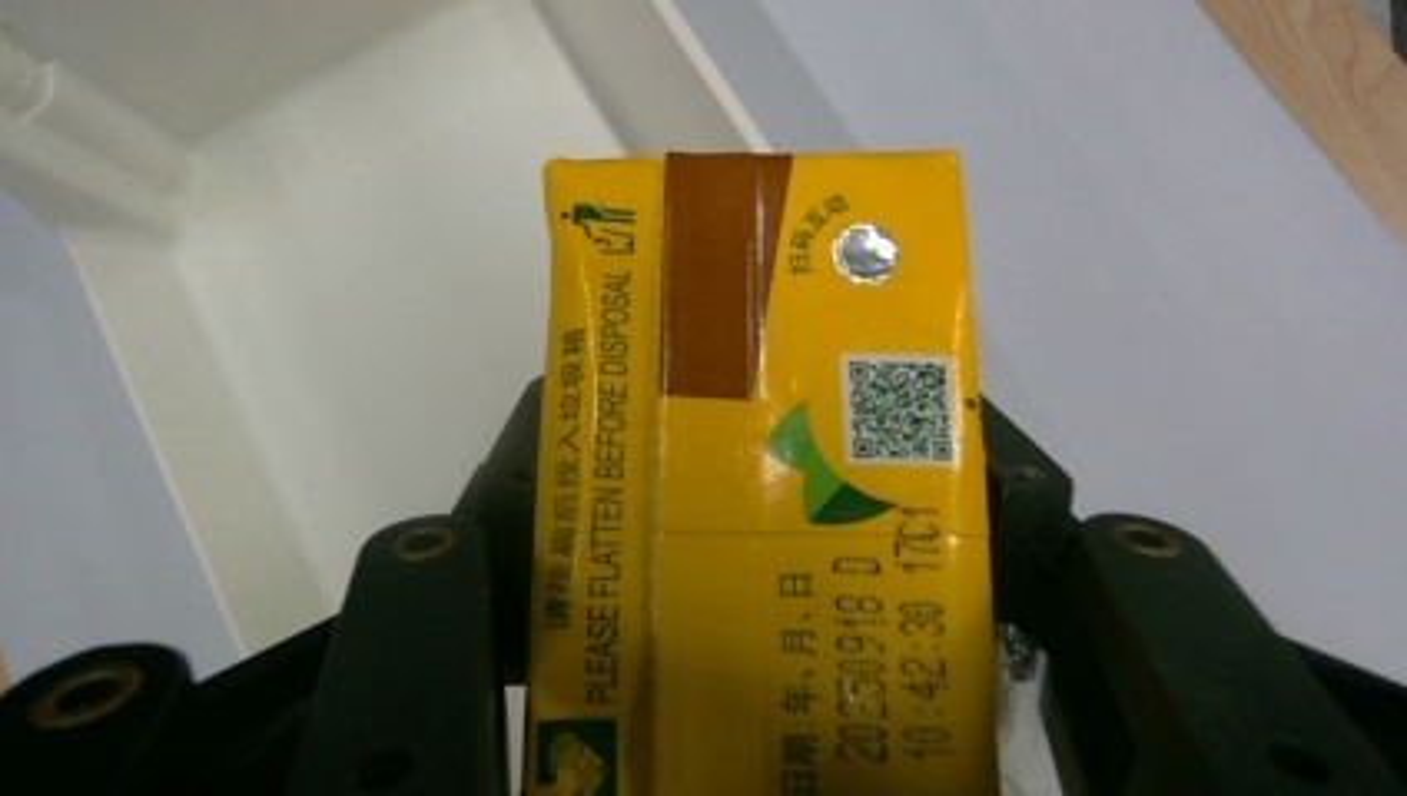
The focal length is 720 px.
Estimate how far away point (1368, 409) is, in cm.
24.1
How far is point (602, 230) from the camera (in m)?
0.079
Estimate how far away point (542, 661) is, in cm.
7.1
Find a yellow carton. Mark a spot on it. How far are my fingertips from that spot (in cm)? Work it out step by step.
Where the fingertips would meet: pixel (759, 439), depth ≈ 11.2 cm
Yellow carton: pixel (764, 585), depth ≈ 7.0 cm
Ahead = object depth - fingertip depth = 7.0 - 11.2 = -4.2 cm
Right of the fingertips ≈ -0.3 cm
Down from the fingertips ≈ 1.2 cm
Distance = √(ahead² + right² + down²) = √((-4.2)² + (-0.3)² + 1.2²) = 4.4 cm
